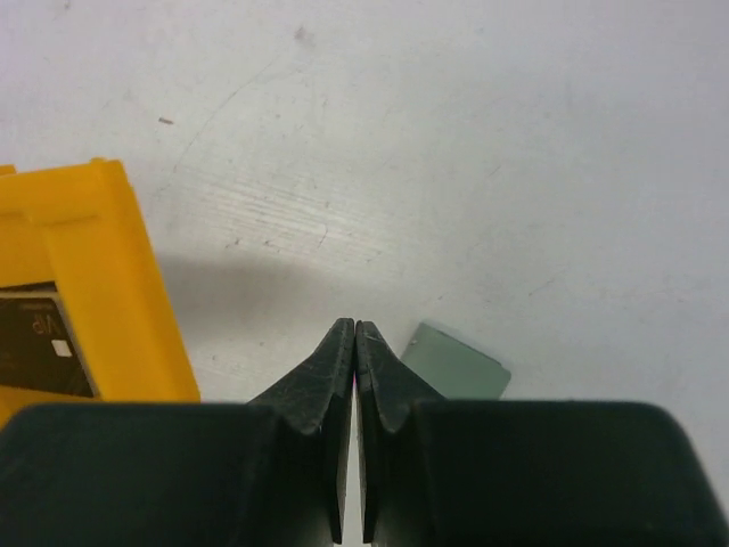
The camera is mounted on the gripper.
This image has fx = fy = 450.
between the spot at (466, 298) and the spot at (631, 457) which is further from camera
the spot at (466, 298)
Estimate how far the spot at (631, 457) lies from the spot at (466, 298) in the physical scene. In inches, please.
I'd say 12.9in.
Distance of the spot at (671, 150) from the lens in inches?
That's 13.8in.
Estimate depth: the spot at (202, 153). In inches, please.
About 14.0in.
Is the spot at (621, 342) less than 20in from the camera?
Yep.
